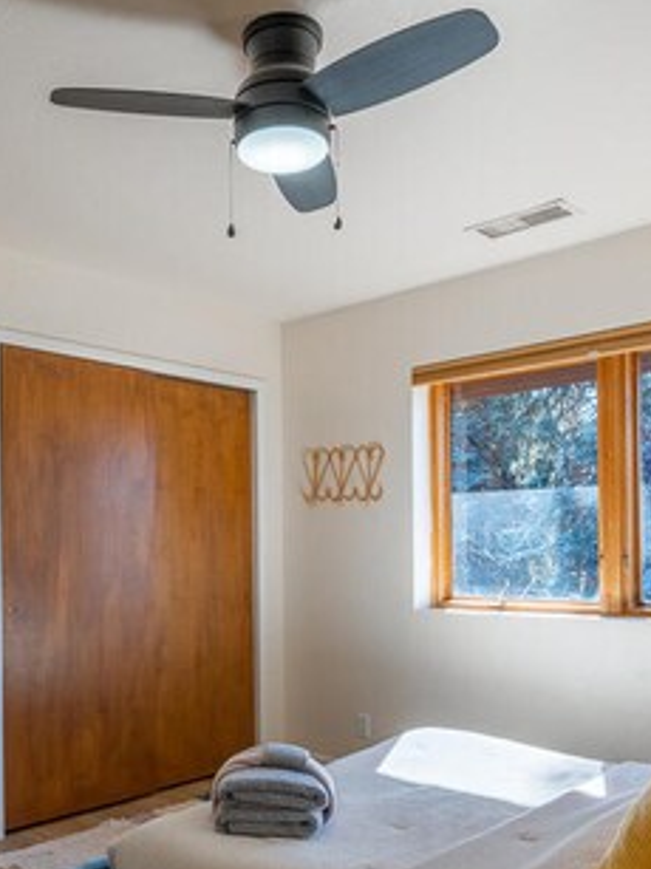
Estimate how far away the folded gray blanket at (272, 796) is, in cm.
213.3
